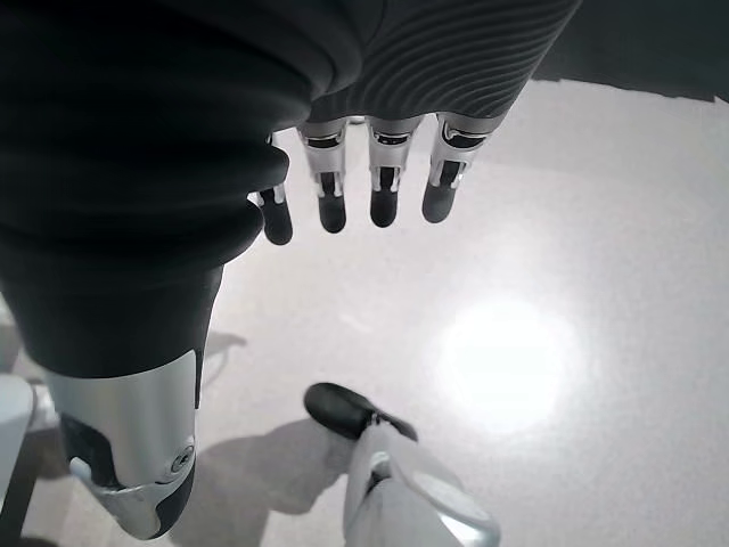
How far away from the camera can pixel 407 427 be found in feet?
1.781

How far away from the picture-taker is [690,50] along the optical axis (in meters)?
0.616

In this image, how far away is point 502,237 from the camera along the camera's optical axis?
583mm

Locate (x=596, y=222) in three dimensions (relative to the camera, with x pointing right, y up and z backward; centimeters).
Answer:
(38.1, 8.6, -57.4)

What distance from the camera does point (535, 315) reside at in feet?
1.823

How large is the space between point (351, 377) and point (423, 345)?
125 millimetres

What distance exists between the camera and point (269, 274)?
60.8 centimetres

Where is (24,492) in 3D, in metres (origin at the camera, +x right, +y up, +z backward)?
(-0.514, -0.332, -0.533)

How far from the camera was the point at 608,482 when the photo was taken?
19.83 inches

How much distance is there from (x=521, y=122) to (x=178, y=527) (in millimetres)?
860

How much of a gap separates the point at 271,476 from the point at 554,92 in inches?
31.26

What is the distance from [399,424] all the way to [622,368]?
343 mm

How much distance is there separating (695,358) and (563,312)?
0.633 feet

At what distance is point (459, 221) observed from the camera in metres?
0.594

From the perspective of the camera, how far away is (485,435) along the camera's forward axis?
53.1 cm

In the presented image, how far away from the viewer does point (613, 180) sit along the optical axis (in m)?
0.584

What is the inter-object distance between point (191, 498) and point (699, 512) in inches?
28.91

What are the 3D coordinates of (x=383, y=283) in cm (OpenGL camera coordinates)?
(3.8, -1.3, -58.7)
